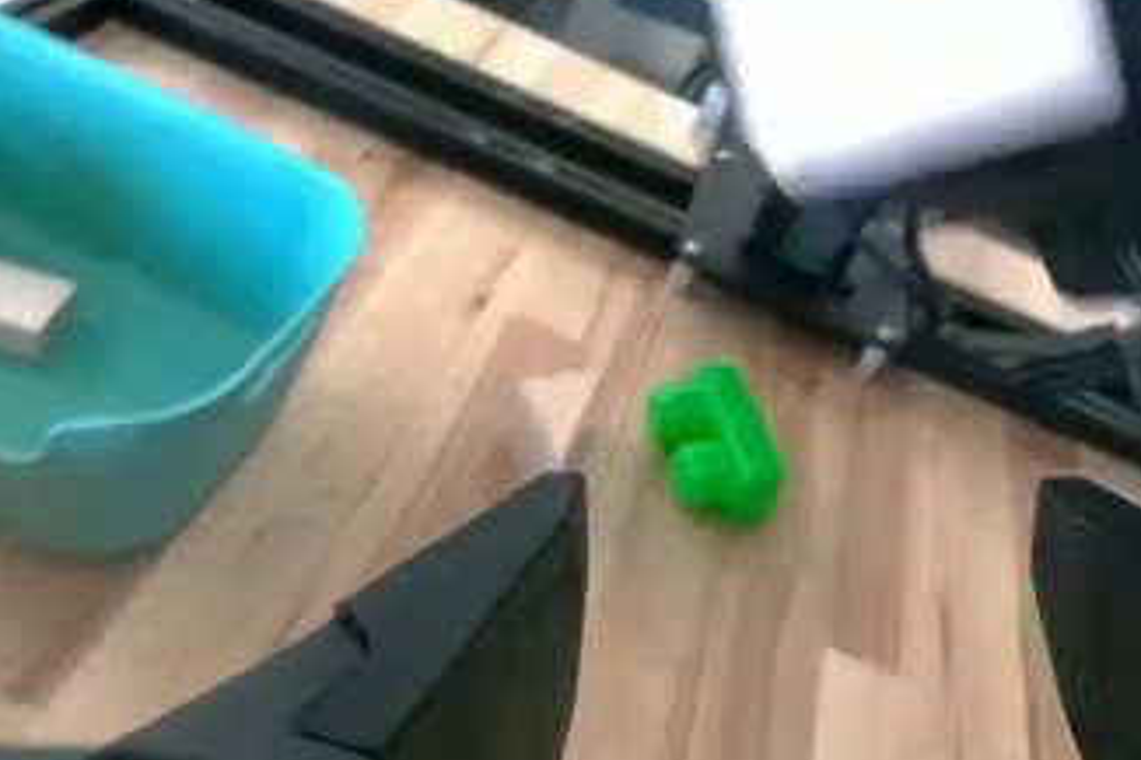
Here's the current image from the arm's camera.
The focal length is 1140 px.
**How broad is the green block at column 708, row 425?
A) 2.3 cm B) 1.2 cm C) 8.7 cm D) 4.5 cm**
D

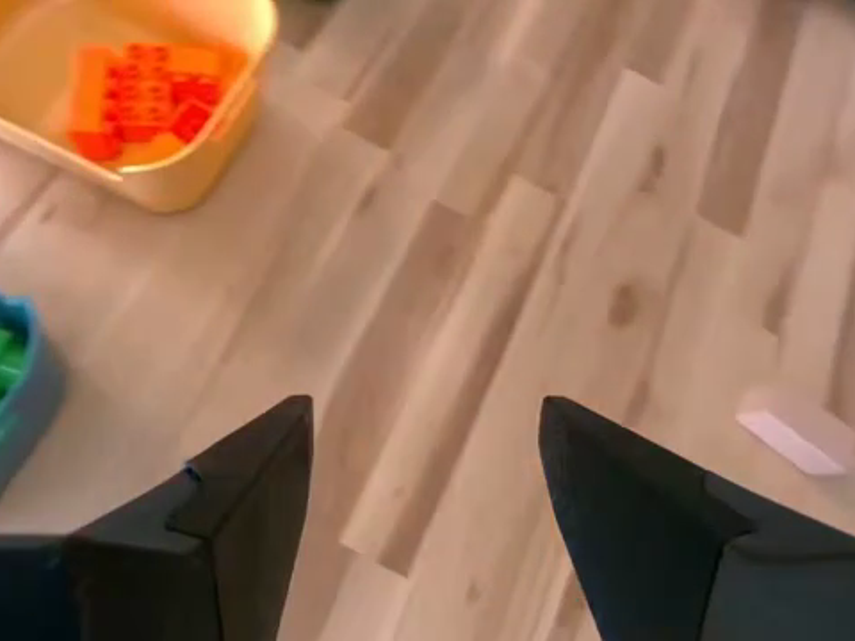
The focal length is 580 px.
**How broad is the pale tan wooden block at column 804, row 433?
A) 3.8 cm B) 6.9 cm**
A

